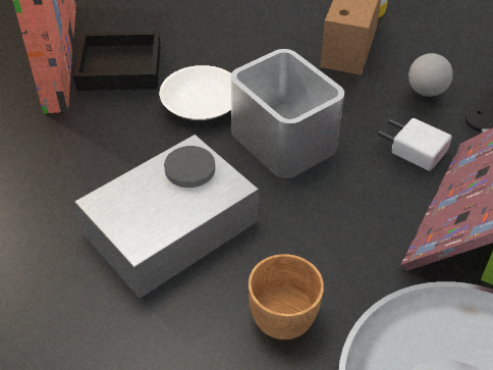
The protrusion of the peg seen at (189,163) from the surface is 0.006 meters.
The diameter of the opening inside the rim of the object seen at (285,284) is 0.048 meters.
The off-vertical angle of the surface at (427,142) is 90 degrees.
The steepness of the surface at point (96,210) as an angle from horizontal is 0 degrees.
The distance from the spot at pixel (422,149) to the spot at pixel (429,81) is 0.084 meters.
